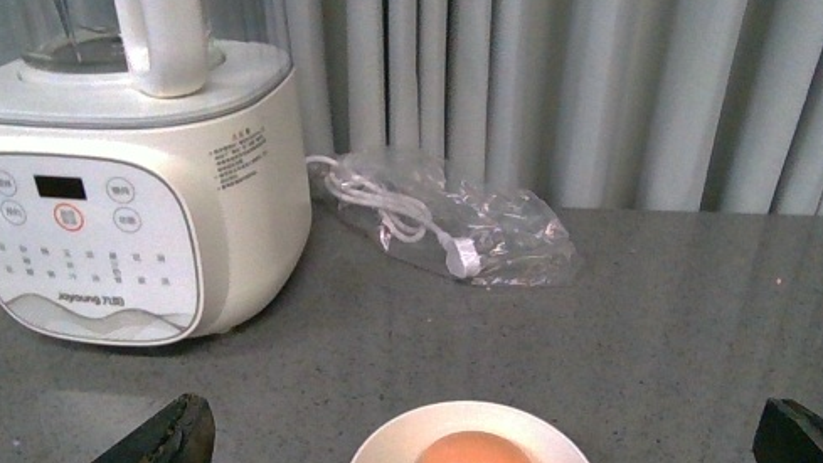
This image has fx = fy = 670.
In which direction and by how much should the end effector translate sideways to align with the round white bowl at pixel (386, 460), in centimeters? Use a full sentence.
Centering the tool tip on the round white bowl at pixel (386, 460) calls for a sideways translation of 2.5 centimeters left.
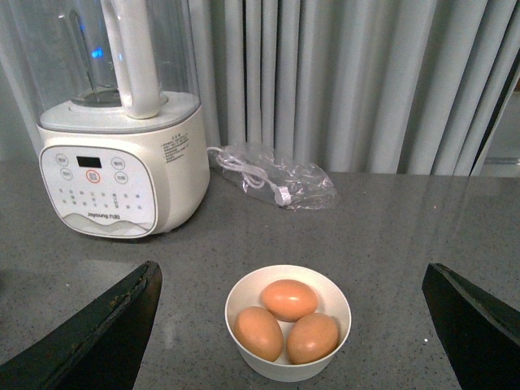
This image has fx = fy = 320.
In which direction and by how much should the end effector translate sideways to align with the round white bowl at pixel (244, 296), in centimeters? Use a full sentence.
Centering the tool tip on the round white bowl at pixel (244, 296) calls for a sideways translation of 2.5 centimeters left.
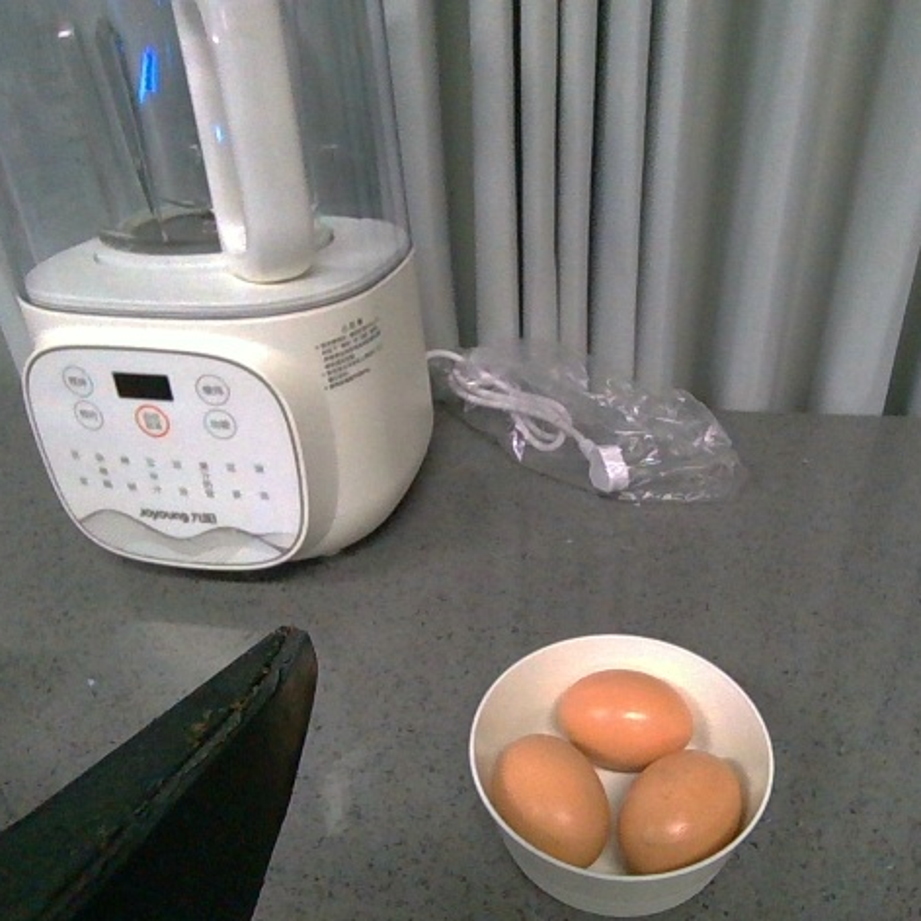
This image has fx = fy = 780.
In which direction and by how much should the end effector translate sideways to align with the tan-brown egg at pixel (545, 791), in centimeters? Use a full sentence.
Centering the tool tip on the tan-brown egg at pixel (545, 791) calls for a sideways translation of 1.1 centimeters left.
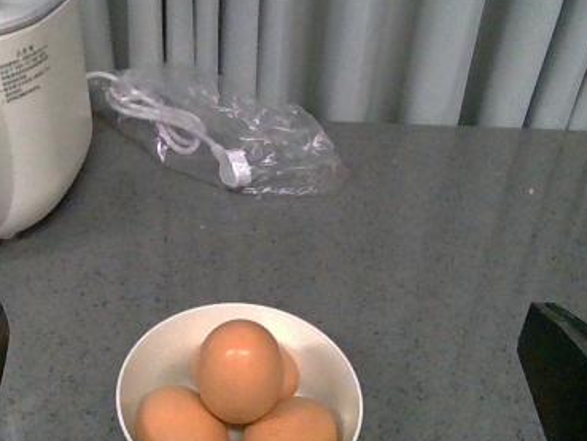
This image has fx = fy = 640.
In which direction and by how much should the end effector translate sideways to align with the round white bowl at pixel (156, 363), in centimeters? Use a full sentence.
Centering the tool tip on the round white bowl at pixel (156, 363) calls for a sideways translation of 3.2 centimeters left.
